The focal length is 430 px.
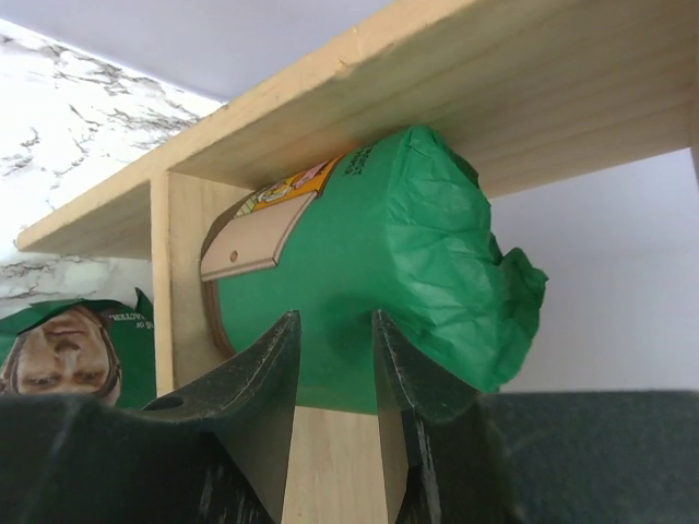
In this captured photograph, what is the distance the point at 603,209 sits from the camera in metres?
0.35

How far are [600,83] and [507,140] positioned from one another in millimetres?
51

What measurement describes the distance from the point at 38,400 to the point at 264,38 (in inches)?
18.18

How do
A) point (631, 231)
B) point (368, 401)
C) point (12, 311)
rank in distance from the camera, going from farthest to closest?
point (631, 231), point (12, 311), point (368, 401)

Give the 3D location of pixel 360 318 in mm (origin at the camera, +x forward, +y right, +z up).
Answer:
(162, 3, -20)

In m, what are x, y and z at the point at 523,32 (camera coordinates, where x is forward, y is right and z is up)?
(0.125, 0.051, 0.069)

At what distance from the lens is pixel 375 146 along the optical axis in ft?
0.57

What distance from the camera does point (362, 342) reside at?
0.540 ft

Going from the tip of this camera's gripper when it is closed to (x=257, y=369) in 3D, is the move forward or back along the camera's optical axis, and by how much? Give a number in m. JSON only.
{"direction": "back", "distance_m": 0.056}

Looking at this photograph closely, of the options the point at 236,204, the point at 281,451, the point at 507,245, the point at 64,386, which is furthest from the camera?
the point at 507,245

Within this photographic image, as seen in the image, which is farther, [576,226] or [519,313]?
[576,226]

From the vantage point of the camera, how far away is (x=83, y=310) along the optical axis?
1.010 ft

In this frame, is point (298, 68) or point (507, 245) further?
point (507, 245)

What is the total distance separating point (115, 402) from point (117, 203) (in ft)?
0.52

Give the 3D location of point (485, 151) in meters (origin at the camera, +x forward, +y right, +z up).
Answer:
(0.215, 0.067, 0.057)

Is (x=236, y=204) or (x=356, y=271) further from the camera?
(x=236, y=204)

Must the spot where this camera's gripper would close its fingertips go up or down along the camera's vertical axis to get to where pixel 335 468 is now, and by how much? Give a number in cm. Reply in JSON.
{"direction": "down", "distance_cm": 10.5}

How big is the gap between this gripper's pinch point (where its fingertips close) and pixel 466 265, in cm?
5.0

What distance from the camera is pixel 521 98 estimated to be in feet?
0.54

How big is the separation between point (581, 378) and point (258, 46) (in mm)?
440

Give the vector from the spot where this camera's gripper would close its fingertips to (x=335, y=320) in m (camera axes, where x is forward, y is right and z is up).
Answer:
(0.019, 0.000, -0.002)

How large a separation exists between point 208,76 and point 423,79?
398 mm

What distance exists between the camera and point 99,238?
0.31 metres

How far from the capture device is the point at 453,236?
0.15 metres

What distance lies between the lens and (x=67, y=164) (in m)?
0.37

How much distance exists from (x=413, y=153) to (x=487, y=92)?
36 mm

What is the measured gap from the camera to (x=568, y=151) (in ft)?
0.74
